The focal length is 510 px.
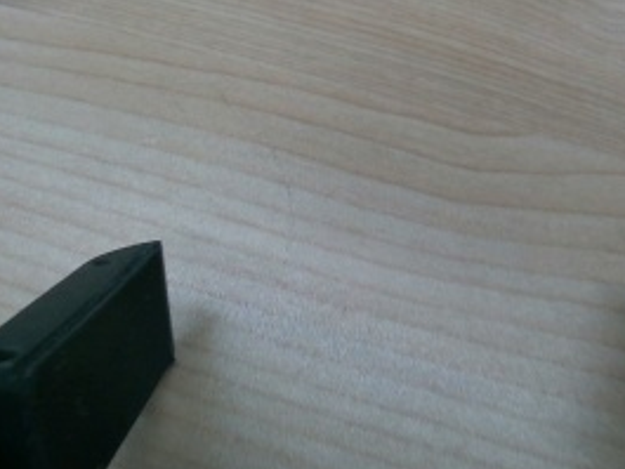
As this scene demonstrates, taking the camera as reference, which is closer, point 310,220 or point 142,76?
point 310,220

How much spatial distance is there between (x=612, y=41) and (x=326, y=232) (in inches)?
3.64

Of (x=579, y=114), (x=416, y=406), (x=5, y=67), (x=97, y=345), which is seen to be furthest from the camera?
(x=5, y=67)

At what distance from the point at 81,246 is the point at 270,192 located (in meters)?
0.043

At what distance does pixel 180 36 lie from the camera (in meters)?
0.141

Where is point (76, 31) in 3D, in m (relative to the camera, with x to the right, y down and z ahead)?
(-0.064, -0.055, 0.145)

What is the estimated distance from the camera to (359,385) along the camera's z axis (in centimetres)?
9.9

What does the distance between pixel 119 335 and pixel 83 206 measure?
0.059 metres

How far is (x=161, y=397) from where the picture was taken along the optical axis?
0.334 feet

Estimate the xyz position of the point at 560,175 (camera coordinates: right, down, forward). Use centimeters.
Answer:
(5.7, -1.4, 11.3)

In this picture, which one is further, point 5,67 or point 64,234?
point 5,67

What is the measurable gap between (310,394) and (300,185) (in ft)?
0.152

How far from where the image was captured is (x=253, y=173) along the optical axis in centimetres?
12.1

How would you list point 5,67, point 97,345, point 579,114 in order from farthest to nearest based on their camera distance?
point 5,67
point 579,114
point 97,345

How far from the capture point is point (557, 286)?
103 millimetres

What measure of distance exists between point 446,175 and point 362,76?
0.116 ft

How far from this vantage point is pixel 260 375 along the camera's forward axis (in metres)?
0.102

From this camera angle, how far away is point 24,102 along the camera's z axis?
0.136 metres

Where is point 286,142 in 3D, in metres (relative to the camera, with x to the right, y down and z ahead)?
(-0.006, -0.022, 0.124)

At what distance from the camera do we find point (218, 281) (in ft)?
0.363

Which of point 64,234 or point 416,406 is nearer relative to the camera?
point 416,406

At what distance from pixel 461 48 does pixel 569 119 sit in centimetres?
3.4

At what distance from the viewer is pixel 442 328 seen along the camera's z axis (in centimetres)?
10.2
